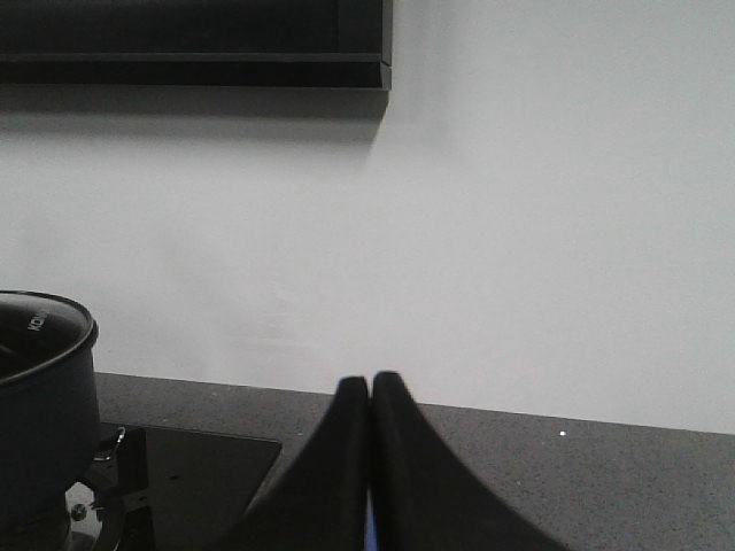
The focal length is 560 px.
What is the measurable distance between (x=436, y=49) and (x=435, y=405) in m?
0.347

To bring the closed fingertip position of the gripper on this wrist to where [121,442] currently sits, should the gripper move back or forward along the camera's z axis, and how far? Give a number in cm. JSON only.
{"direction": "forward", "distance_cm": 28.2}

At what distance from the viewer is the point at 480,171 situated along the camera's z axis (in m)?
0.532

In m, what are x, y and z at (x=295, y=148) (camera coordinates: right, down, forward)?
(-0.075, -0.113, 0.552)

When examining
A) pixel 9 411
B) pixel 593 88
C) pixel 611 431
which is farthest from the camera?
pixel 611 431

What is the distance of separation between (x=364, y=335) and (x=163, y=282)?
0.225 meters

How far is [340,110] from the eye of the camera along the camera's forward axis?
0.537m

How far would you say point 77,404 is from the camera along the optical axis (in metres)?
0.342

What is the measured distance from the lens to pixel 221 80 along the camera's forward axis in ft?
1.611

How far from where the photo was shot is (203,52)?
0.494m

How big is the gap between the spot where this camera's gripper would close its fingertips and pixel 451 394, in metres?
0.496

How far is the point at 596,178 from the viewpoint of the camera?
51.9 cm

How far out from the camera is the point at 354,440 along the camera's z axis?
86 mm

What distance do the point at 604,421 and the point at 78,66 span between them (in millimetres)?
603

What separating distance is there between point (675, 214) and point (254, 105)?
1.339 feet

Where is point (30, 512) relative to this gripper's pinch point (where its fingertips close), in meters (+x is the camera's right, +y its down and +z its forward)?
(-0.192, 0.107, 0.199)

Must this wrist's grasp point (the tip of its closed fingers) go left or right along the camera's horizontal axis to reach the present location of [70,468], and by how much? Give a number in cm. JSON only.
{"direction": "left", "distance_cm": 18.1}

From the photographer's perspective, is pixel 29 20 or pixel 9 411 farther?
pixel 29 20

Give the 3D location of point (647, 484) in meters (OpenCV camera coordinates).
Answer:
(0.223, 0.180, 0.461)

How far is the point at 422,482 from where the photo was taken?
7.4 cm

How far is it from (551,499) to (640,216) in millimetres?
264

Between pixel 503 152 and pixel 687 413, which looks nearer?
pixel 503 152

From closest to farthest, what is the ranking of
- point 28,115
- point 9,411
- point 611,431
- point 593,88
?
point 9,411 → point 593,88 → point 611,431 → point 28,115

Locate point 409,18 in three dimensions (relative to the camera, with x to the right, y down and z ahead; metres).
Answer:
(0.033, -0.220, 0.508)

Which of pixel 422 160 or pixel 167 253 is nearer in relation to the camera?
pixel 422 160

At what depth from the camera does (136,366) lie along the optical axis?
64.4cm

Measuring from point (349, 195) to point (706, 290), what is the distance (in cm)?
34.9
